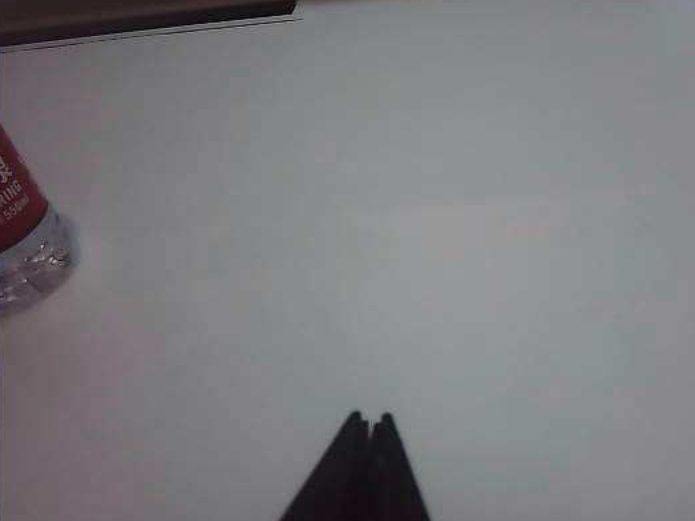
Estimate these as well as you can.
how far from the bottle at (x=22, y=235) are the gripper tips right now
In cm, please.
Approx. 29.4 centimeters.
